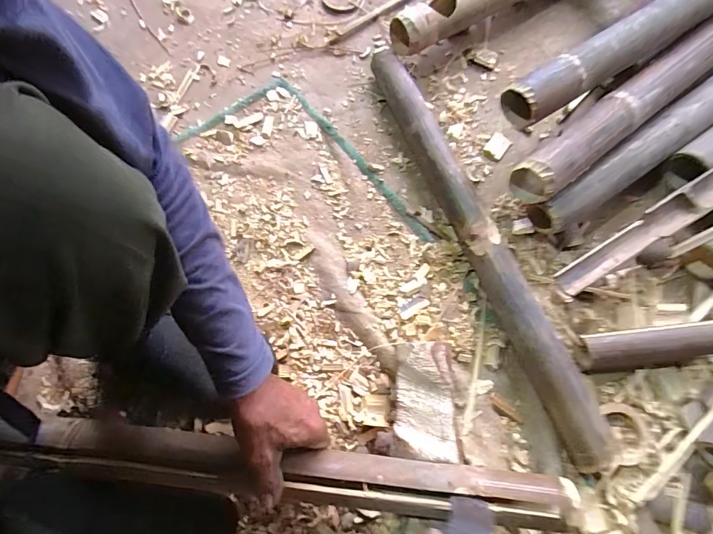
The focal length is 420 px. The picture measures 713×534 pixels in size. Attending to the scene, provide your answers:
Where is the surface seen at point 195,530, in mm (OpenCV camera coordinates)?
(-189, 309, 491)

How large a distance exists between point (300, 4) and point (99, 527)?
0.840 m

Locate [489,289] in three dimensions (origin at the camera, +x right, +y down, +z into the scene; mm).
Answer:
(178, 30, 559)

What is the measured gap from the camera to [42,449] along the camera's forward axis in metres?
0.443

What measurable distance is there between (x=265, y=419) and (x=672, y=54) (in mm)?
742

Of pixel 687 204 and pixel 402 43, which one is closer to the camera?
pixel 687 204

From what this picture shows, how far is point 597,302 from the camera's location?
0.589m

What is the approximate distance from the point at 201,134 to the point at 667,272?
0.732 metres

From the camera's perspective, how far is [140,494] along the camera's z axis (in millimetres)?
495

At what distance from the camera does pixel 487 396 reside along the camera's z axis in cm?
54.5

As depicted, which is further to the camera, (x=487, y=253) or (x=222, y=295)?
(x=487, y=253)

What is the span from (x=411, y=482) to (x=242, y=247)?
37.7 cm

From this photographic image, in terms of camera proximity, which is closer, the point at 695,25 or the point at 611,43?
the point at 611,43

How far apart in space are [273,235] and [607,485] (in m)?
0.537

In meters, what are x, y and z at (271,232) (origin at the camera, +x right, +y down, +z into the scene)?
(-0.124, -0.051, 0.614)

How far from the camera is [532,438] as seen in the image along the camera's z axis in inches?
20.88

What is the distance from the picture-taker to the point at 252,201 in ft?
2.065

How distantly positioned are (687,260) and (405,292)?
0.409 metres

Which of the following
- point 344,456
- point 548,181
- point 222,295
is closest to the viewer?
point 222,295

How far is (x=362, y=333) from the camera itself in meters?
0.569

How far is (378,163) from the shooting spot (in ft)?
2.150

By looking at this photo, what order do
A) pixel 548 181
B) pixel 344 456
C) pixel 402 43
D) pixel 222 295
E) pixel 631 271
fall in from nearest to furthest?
pixel 222 295, pixel 344 456, pixel 548 181, pixel 631 271, pixel 402 43

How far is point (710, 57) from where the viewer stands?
62.4cm
